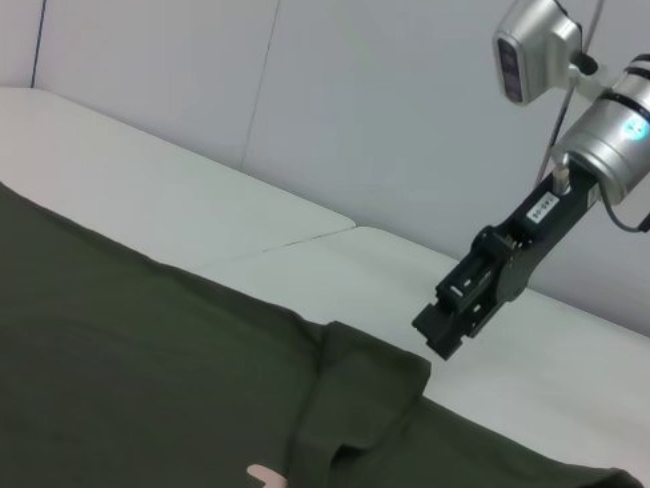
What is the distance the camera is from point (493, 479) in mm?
495

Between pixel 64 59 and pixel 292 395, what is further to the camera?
pixel 64 59

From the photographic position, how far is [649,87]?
52.7 centimetres

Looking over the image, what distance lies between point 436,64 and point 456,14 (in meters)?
0.06

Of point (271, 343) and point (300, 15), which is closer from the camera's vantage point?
point (271, 343)

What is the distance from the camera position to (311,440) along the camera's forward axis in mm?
484

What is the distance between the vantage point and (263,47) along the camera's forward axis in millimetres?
1021

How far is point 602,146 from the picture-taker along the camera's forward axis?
0.52 meters

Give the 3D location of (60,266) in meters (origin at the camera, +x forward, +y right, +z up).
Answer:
(0.626, -0.205, -0.017)

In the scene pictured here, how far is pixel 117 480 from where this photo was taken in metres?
0.41

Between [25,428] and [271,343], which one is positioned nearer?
[25,428]

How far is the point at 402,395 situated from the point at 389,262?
0.33 metres

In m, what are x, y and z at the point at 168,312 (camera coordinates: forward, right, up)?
(0.599, -0.116, -0.051)

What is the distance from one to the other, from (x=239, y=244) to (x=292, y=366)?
252 millimetres

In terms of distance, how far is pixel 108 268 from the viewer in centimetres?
64.4

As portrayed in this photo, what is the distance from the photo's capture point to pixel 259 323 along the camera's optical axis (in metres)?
0.62

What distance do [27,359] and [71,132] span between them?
1.920 ft

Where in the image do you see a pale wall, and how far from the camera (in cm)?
(285, 36), 100.4 cm
